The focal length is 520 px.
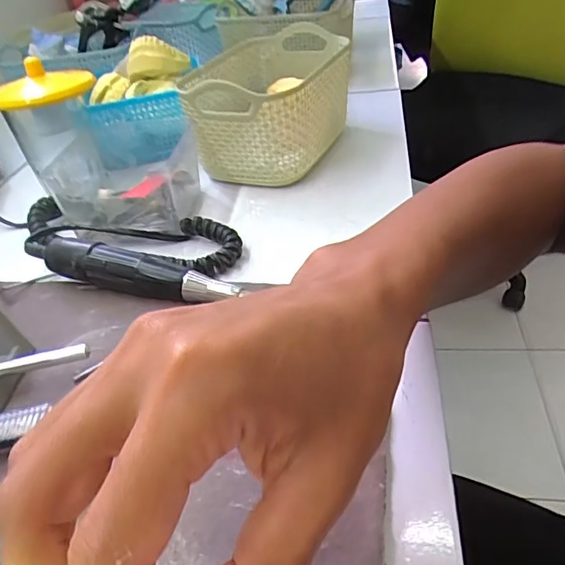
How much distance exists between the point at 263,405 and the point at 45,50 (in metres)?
0.623

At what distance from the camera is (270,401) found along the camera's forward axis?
0.431ft

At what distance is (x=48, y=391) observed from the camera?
0.940 ft

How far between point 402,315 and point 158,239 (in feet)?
0.826

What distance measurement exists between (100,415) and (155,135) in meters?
0.409

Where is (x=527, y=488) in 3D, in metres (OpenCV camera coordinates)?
(0.468, 0.393, 0.995)

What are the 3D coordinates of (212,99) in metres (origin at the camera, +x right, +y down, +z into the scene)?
(-0.054, -0.140, 0.398)

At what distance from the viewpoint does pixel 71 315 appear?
1.097 feet

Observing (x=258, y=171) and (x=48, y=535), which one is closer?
(x=48, y=535)

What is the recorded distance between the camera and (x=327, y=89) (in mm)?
436

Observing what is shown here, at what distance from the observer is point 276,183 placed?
1.438 ft

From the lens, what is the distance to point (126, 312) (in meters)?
0.331

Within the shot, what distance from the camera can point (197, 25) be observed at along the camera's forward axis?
0.664 meters

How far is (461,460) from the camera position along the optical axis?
3.379 feet

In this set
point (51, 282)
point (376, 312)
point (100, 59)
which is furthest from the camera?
point (100, 59)

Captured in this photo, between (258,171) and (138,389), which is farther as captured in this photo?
(258,171)

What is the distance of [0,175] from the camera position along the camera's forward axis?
535 mm

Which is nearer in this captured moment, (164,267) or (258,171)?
(164,267)

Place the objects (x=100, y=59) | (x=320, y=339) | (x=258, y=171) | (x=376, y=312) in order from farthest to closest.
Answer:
(x=100, y=59) > (x=258, y=171) > (x=376, y=312) > (x=320, y=339)

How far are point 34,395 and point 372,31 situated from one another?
0.786m

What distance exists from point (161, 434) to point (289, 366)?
0.122 feet

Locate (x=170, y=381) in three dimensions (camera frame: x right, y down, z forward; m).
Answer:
(-0.026, 0.023, 0.123)

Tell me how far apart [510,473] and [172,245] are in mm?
914
